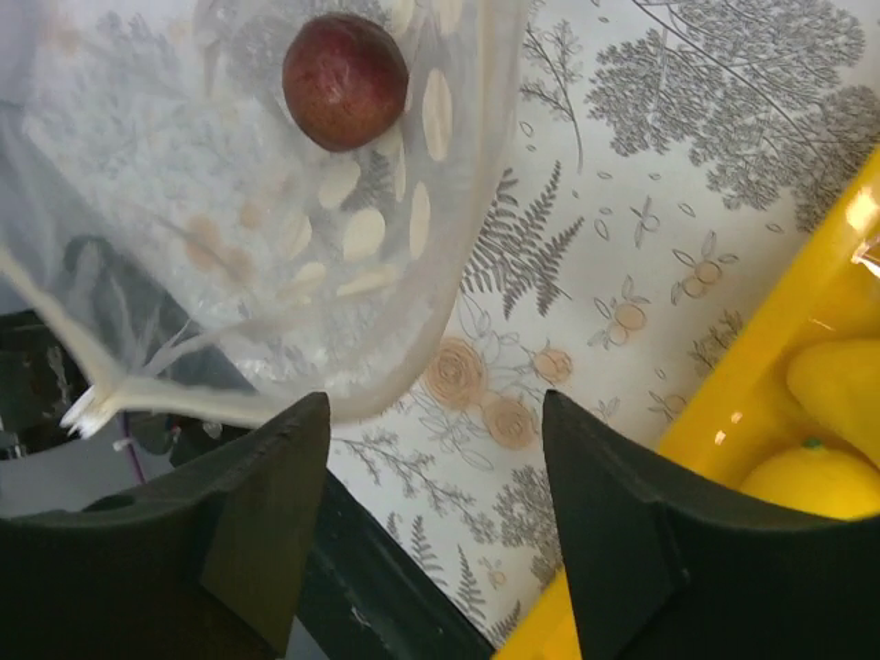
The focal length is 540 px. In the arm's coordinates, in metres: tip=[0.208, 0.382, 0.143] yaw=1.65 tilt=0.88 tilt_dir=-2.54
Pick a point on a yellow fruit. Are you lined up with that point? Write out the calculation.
Yellow fruit: at (817, 480)
Where the gripper would land if lowered straight down: (577, 345)
Error right in the picture ≈ 0.096 m
Error up in the picture ≈ -0.033 m
Picture right, in the arm's axes = (cos(yaw), sin(yaw)) = (cos(1.65), sin(1.65)) = (-0.079, 0.997)
Picture up, in the arm's axes = (-sin(yaw), cos(yaw)) = (-0.997, -0.079)
Move = error right × picture right + error up × picture up = 0.096 × (-0.079, 0.997) + (-0.033) × (-0.997, -0.079) = (0.025, 0.098) m
Goal = tip + move = (0.208, 0.382) + (0.025, 0.098) = (0.233, 0.480) m
Distance to move = √(0.025² + 0.098²) = 0.101 m
Lined up (within 0.02 m)? 0.101 ≥ 0.02, so no
